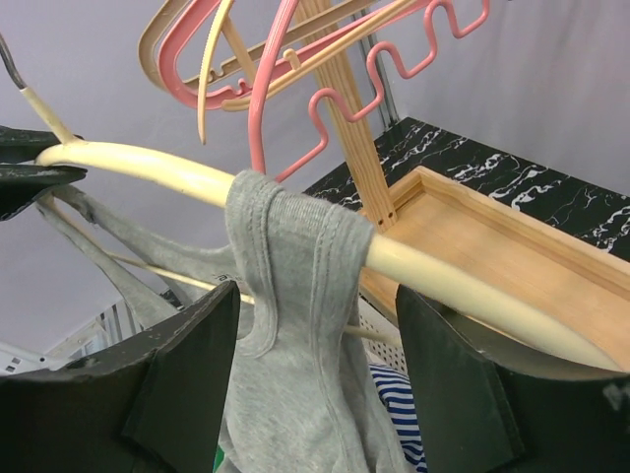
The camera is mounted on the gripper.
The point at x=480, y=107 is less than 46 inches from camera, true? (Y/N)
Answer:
Y.
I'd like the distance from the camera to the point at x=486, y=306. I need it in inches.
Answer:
4.1
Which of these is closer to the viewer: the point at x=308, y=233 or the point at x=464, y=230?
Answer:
point at x=308, y=233
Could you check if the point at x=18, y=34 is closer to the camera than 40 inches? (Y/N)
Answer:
Y.
